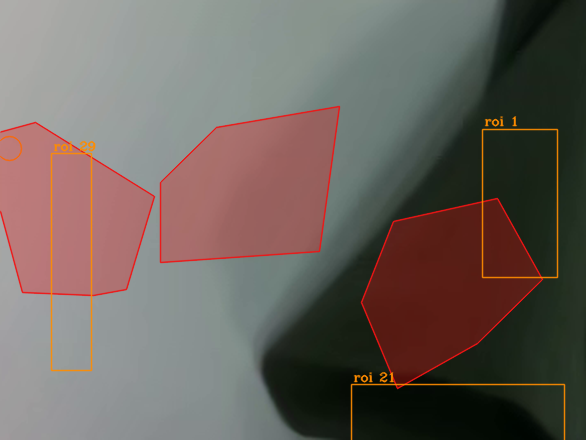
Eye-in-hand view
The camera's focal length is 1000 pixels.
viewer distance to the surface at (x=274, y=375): 17 centimeters
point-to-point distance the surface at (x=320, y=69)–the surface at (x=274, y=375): 6 centimeters
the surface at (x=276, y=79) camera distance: 18 centimeters
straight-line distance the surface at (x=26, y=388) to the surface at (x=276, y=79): 7 centimeters
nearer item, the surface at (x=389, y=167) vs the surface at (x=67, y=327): the surface at (x=67, y=327)
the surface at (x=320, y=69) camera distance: 18 centimeters
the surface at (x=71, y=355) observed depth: 15 centimeters
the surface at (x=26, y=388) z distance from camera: 14 centimeters
